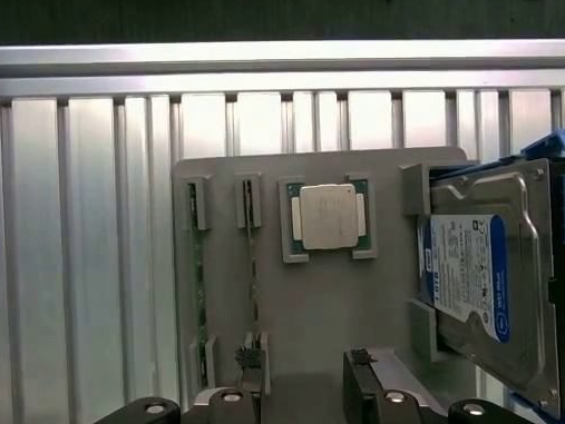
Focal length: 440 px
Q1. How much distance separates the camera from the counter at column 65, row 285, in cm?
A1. 31.1 cm

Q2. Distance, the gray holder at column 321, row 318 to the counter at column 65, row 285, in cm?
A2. 18.4 cm

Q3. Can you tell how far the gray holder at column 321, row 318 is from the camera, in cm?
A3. 30.7 cm

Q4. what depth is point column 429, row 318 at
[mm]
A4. 273 mm

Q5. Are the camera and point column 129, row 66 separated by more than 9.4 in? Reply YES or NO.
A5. YES

